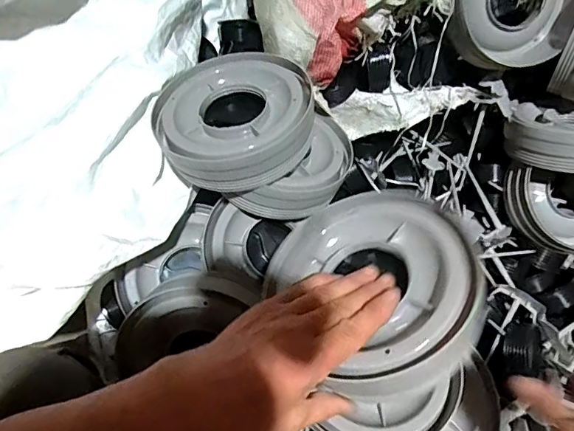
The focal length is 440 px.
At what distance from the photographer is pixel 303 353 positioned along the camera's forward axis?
27.5cm

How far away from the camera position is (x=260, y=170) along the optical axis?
42.1 cm

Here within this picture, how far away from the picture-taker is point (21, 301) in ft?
1.364

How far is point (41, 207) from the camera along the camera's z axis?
458 millimetres

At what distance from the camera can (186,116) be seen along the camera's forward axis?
44.1 centimetres

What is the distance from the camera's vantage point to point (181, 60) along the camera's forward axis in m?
0.508

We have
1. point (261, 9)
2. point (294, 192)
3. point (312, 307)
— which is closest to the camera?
point (312, 307)

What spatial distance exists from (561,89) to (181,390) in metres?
0.546

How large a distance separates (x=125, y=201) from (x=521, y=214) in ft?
1.607

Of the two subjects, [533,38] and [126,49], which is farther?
[126,49]

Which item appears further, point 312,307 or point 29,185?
point 29,185

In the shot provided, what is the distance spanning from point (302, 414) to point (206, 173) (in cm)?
23.3

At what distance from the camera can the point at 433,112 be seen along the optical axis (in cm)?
55.0

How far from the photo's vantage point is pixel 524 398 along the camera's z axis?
13.37 inches

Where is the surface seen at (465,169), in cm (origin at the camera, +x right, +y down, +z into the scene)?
(24.8, -6.4, 61.8)

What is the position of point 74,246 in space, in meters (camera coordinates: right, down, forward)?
(-0.218, 0.032, 0.456)

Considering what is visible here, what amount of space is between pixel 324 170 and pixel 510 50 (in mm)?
293

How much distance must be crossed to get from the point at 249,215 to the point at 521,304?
364 millimetres

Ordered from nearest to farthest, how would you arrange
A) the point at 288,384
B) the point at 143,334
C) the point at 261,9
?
the point at 288,384 → the point at 143,334 → the point at 261,9

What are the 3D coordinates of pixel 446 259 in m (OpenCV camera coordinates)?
(0.113, 0.031, 0.313)

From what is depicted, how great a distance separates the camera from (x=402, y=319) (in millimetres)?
305

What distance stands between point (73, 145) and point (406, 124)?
1.254 ft

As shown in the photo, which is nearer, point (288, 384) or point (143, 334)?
point (288, 384)
